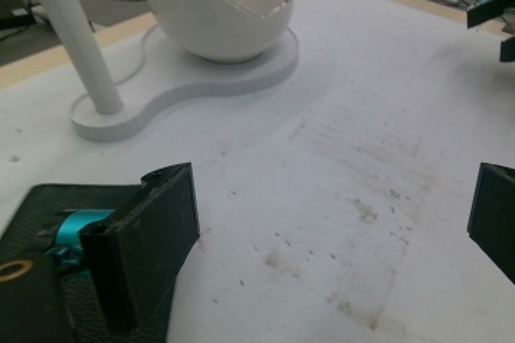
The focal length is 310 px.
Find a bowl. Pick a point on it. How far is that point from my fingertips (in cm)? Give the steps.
Where the fingertips would meet: at (331, 193), depth ≈ 11.4 cm
Bowl: at (222, 28), depth ≈ 26.3 cm
Forward = object depth - fingertip depth = 26.3 - 11.4 = 14.9 cm
Right of the fingertips ≈ -8.0 cm
Down from the fingertips ≈ -13.0 cm
Distance = √(forward² + right² + down²) = √(14.9² + (-8.0)² + (-13.0)²) = 21.3 cm
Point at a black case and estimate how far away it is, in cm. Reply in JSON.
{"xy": [85, 310], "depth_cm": 14.5}
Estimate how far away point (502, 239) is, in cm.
8.7
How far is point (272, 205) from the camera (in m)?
0.222
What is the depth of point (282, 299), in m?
0.180
